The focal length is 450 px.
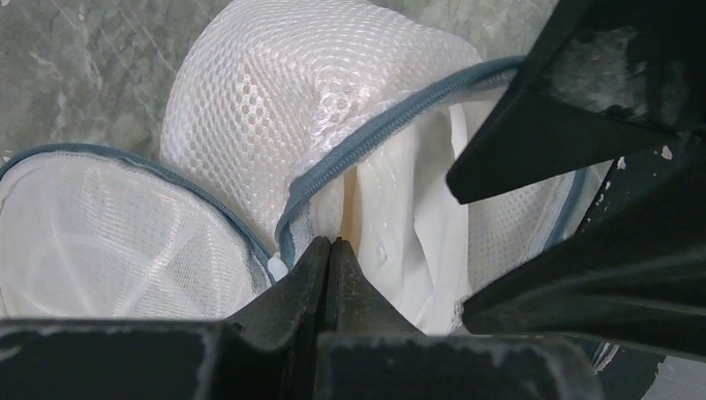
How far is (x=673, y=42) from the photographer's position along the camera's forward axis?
0.358ft

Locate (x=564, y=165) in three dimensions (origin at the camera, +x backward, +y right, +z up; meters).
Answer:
(-0.142, 0.068, 0.011)

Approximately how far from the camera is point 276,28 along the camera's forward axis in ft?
0.488

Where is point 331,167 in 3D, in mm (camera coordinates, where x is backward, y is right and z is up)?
(-122, -6, 9)

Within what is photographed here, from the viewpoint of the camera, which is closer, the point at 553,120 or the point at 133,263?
the point at 553,120

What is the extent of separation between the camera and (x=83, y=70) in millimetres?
236

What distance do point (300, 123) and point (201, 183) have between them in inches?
1.90

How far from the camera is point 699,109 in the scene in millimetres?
125

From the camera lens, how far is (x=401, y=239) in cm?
14.1

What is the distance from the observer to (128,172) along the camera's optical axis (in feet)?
0.526

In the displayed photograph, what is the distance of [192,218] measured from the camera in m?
0.161

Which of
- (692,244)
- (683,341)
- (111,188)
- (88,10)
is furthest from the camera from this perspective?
(88,10)

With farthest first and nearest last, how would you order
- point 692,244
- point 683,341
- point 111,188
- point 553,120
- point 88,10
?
point 88,10, point 111,188, point 553,120, point 683,341, point 692,244

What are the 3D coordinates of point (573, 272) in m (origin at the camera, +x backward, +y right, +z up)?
(-0.092, 0.046, -0.015)

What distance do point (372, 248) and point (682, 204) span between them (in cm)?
8.4

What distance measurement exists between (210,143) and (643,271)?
0.433ft

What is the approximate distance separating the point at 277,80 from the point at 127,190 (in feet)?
0.235

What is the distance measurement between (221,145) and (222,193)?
0.057 ft

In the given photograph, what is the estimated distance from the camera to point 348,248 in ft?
0.426

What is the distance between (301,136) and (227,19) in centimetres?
5.7

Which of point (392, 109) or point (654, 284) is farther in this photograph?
point (392, 109)

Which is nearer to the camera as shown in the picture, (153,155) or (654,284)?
(654,284)

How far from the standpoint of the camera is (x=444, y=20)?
0.286 m
